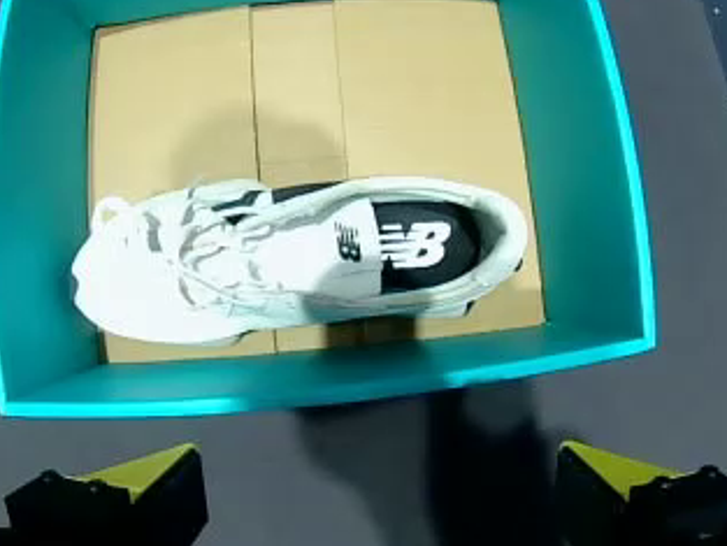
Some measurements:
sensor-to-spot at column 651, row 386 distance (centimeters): 39
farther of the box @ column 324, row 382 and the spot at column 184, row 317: spot at column 184, row 317
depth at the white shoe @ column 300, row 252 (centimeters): 27
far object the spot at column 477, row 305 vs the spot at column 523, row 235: spot at column 477, row 305
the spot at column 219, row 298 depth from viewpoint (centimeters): 27
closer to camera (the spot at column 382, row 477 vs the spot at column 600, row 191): spot at column 600, row 191
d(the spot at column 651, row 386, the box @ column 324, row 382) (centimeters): 32
